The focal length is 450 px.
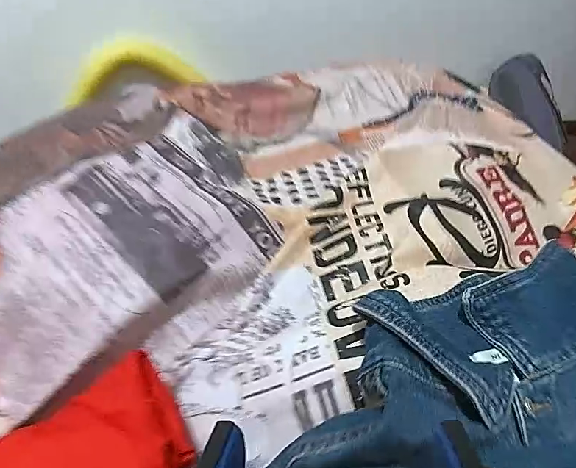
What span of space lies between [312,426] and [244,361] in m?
0.068

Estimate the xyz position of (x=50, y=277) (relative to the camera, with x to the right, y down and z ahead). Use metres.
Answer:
(-0.207, 0.029, 0.353)

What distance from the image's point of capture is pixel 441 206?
410 mm

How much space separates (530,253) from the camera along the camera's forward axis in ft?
1.355

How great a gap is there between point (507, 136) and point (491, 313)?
333mm

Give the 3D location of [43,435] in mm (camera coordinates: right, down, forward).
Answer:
(-174, 129, 258)

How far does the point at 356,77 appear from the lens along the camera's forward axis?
591 millimetres

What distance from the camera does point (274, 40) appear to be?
119.8cm

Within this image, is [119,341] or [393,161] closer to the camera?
[119,341]

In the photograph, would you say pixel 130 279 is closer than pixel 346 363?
No

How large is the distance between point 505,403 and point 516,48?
60.29 inches

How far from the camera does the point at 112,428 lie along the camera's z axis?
247 millimetres

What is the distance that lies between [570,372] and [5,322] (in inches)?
17.41

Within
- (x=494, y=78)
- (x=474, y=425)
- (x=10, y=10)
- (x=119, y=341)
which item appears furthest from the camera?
(x=494, y=78)

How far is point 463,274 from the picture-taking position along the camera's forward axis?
0.338 meters

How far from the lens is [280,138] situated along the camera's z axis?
1.731ft

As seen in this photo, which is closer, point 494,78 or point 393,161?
point 393,161

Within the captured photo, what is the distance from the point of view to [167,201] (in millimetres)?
422

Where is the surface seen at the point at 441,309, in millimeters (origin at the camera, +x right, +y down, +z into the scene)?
(103, 49, 288)

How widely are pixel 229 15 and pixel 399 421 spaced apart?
1165 millimetres

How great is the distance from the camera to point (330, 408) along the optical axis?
280 millimetres

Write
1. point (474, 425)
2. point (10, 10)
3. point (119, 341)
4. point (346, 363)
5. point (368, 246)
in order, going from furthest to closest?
point (10, 10), point (368, 246), point (119, 341), point (346, 363), point (474, 425)

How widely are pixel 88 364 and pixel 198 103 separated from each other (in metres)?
0.334
